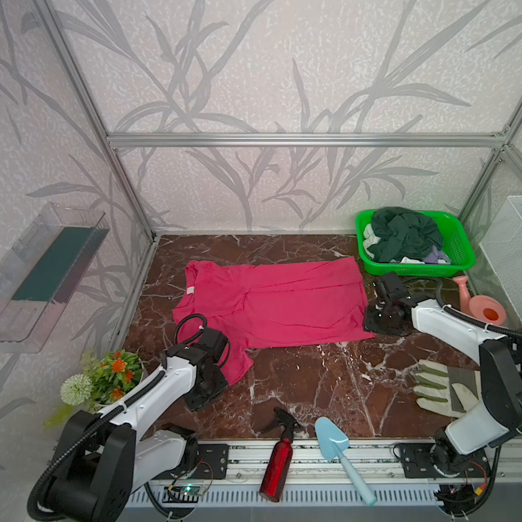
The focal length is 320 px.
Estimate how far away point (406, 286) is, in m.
1.086
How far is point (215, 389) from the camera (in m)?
0.766
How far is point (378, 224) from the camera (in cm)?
115.9
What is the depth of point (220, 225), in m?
1.263
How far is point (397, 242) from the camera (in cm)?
106.9
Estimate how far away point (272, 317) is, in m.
1.007
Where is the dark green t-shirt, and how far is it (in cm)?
(403, 232), 106.5 cm
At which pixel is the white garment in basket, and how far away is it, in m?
(370, 239), 1.186 m
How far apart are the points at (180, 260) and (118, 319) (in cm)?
27.7
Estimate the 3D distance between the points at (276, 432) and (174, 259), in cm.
68.9
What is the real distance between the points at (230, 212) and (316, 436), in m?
0.801
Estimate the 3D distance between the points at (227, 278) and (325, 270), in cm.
33.7
